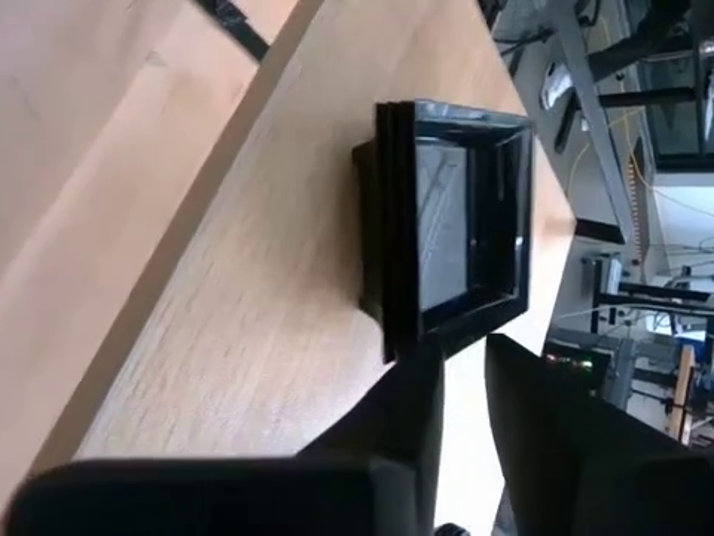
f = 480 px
Prompt: How much approach distance remains between the fingertips and the square black mini plate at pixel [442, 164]?
Options: 4 centimetres | 7 centimetres | 2 centimetres
Response: 4 centimetres

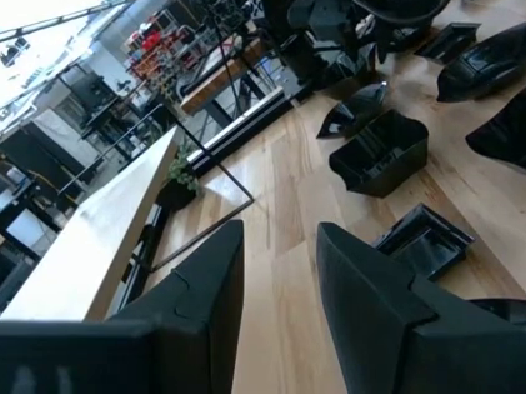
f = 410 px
Prompt: How much approach distance remains between the fingertips and the glossy black leaf-like mini plate at pixel [490, 66]?
Options: 230 centimetres | 62 centimetres | 32 centimetres | 119 centimetres
Response: 32 centimetres

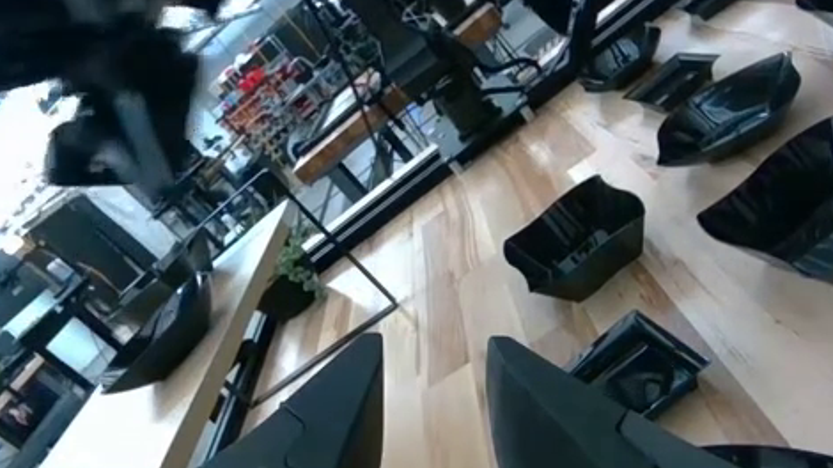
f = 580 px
Prompt: How much approach distance remains between the fingertips and the glossy black leaf-like mini plate at pixel [732, 112]?
Options: 33 centimetres | 51 centimetres | 78 centimetres
Response: 33 centimetres

